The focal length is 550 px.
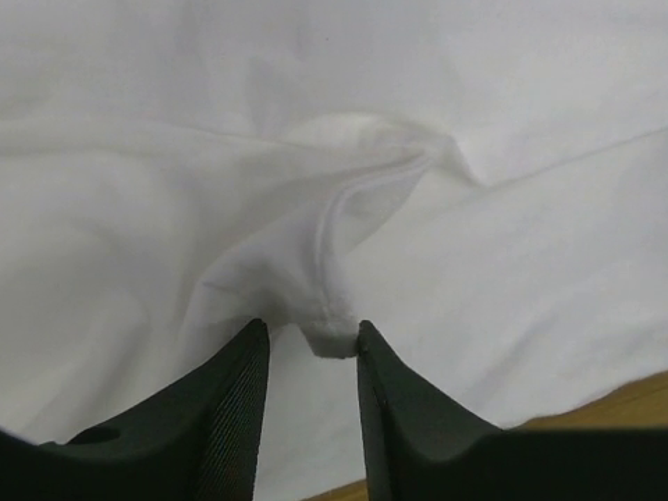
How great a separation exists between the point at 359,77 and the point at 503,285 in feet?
0.281

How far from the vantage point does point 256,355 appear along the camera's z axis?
0.120 metres

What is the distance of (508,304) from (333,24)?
0.107 metres

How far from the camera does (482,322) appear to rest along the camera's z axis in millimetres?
185

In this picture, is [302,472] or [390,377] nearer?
[390,377]

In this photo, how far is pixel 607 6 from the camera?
16.3cm

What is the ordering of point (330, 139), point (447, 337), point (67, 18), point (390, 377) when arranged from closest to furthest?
point (390, 377)
point (67, 18)
point (330, 139)
point (447, 337)

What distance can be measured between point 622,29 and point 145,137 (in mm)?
144

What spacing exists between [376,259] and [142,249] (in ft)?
0.220

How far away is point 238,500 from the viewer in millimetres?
98

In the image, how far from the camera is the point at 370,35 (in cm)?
14.5

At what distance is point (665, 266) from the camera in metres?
0.205

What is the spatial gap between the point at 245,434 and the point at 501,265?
11.1 centimetres

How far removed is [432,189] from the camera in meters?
0.163

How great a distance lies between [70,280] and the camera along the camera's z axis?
0.134 meters

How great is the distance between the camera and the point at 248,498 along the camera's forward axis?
0.108m

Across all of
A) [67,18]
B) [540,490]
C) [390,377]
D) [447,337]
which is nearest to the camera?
[540,490]

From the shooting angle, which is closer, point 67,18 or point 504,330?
point 67,18

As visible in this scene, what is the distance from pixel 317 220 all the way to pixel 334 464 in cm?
9.3

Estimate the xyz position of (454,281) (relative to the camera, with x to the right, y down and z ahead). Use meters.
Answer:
(0.039, 0.010, 0.177)

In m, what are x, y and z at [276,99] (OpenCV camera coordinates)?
(-0.015, -0.039, 0.141)

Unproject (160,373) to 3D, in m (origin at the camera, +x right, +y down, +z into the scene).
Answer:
(-0.049, 0.035, 0.152)

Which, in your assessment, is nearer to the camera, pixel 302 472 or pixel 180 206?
pixel 180 206
